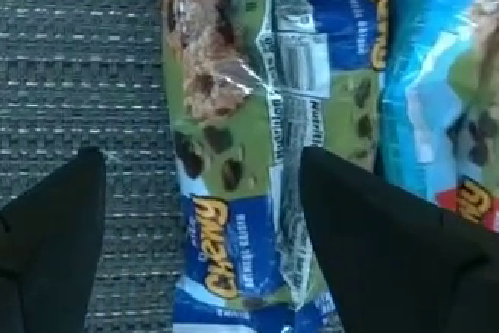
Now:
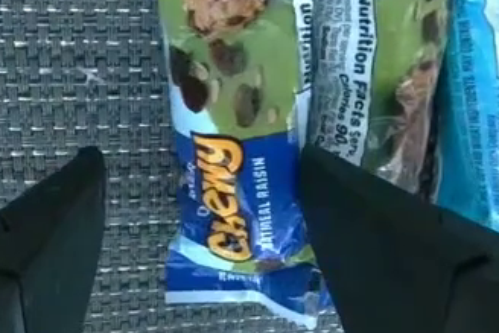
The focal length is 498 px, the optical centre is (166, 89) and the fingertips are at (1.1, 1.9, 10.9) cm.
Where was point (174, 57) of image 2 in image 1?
[177, 138]
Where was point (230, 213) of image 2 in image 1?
[221, 258]
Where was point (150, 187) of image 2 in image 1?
[154, 244]
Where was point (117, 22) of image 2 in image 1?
[133, 115]
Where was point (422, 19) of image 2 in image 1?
[357, 121]
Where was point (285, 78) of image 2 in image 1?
[261, 154]
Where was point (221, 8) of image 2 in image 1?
[211, 103]
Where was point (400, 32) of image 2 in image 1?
[342, 130]
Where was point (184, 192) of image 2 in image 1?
[188, 241]
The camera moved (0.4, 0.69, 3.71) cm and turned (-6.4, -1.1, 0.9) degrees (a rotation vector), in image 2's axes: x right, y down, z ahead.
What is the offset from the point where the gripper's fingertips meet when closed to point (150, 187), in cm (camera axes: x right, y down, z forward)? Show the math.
Same point in image 1: (154, 244)
Lens distortion: small
With the camera's turn undone = (154, 244) rotated by (6.4, 1.1, -0.9) degrees = (166, 185)
Disparity in x = 166 - 150 = 16 px
Pixels from centre = 166 - 166 = 0 px
Depth = (focal length * move right - pixels from centre * move ahead) / disparity = (498 * 0.4 - 0 * 3.71) / 16 = (199.2 - 0) / 16 = 199.2 / 16 = 12.4 cm
Right of the camera = (x - centre x) * depth / focal length = (150 - 166) * 12.4 / 498 = -0.4 cm
Down from the camera = (y - centre y) * depth / focal length = (187 - 89) * 12.4 / 498 = 2.4 cm
Offset = (right, down, depth) - fingertips = (-0.4, 2.4, 12.4) - (1.1, 1.9, 10.9) = (-1.5, 0.5, 1.5) cm
If I closed now, would that point be between the fingertips? maybe
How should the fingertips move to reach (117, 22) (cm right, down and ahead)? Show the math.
Same point in image 1: (133, 115)
Lens distortion: small
With the camera's turn undone = (133, 115) rotated by (6.4, 1.1, -0.9) degrees = (143, 60)
Disparity in y = 60 - 22 = 38 px
Pixels from centre = 60 - 89 = -29 px
Depth = (focal length * move down - pixels from centre * move ahead) / disparity = (498 * 0.69 - (-29) * 3.71) / 38 = (343.62 - (-107.59)) / 38 = 451.21 / 38 = 11.9 cm
Right of the camera = (x - centre x) * depth / focal length = (117 - 166) * 11.9 / 498 = -1.2 cm
Down from the camera = (y - centre y) * depth / focal length = (22 - 89) * 11.9 / 498 = -1.6 cm
Offset = (right, down, depth) - fingertips = (-1.2, -1.6, 11.9) - (1.1, 1.9, 10.9) = (-2.3, -3.5, 1.0) cm
If I closed now, would that point be between the fingertips? no
